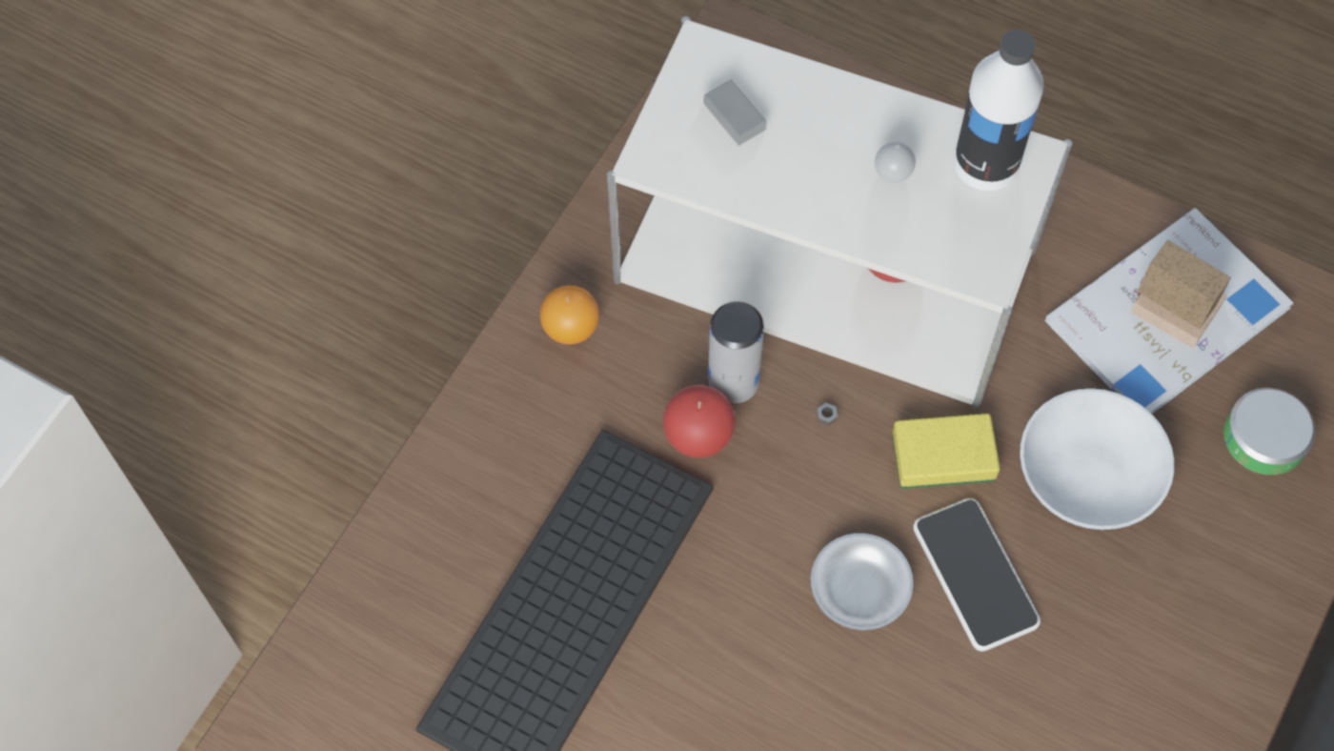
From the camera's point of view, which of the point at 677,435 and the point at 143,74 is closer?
the point at 677,435

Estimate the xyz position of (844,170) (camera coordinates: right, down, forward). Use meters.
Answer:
(0.173, -0.199, 1.885)

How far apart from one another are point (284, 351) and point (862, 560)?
1.359 m

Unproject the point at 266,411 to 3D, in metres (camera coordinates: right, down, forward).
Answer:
(-0.613, 0.055, 2.970)

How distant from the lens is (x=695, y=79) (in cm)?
193.2

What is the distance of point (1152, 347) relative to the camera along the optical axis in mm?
2025

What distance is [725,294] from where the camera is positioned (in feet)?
6.745

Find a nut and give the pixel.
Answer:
(827,409)

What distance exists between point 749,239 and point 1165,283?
1.432 ft

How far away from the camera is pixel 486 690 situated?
1865 millimetres

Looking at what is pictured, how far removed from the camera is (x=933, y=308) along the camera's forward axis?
2.047 metres

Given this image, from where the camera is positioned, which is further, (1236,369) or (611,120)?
(611,120)

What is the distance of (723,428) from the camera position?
1940 millimetres

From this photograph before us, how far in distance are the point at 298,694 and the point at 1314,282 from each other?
3.740 feet

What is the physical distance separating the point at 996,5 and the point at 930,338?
4.665ft

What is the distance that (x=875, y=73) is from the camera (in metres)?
2.191

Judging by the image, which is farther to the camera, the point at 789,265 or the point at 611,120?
the point at 611,120

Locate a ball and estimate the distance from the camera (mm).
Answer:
[895,162], 1845 mm

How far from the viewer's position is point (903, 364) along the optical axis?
2.019 metres
